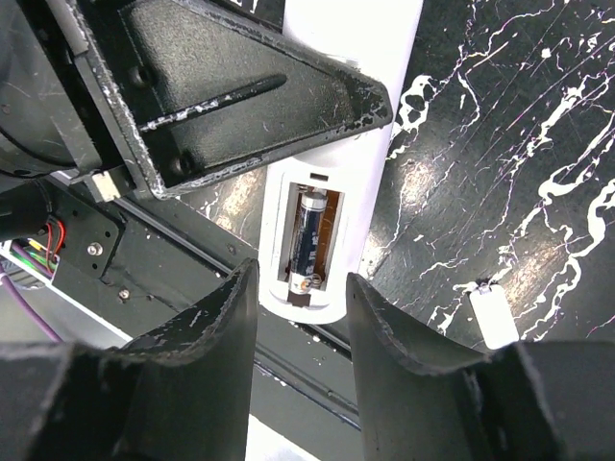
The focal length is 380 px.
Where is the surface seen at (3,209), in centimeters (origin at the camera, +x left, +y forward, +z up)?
(26.9, 32.6, 2.2)

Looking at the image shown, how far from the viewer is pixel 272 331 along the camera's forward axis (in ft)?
1.216

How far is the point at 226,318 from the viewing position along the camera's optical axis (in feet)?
0.322

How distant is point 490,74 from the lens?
28.4cm

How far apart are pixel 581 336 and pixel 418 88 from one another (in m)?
0.250

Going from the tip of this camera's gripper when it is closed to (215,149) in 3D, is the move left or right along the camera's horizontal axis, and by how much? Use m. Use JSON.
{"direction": "left", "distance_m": 0.032}

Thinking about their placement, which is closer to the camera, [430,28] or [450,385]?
[450,385]

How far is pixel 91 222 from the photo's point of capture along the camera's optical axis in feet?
1.218

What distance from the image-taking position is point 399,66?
0.417 feet

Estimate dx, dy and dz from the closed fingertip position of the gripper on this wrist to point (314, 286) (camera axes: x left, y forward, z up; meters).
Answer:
(-0.003, 0.013, -0.003)

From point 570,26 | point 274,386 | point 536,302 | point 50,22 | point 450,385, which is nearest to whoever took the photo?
point 450,385

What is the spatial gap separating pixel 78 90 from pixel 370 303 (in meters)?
0.115

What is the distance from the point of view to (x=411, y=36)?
12.6 cm

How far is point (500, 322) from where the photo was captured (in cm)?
32.3

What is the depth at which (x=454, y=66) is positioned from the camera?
0.288m

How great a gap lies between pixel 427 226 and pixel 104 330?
1.168 ft

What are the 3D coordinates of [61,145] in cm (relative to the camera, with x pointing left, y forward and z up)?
(9.5, 14.2, 3.4)

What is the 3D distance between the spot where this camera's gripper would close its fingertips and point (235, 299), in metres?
0.042

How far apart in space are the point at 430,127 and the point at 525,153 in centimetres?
7.6

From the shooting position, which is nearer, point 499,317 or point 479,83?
point 479,83

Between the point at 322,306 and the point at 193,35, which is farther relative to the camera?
the point at 322,306

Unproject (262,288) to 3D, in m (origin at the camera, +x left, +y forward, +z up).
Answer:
(0.022, 0.168, -0.024)

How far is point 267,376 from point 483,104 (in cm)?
31.7

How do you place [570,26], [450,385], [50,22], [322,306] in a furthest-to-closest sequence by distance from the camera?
[570,26] → [322,306] → [50,22] → [450,385]

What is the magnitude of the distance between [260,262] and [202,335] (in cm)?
8.1

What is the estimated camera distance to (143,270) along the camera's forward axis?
0.380 meters

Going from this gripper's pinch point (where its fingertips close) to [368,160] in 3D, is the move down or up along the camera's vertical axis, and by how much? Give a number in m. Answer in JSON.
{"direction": "up", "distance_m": 0.046}
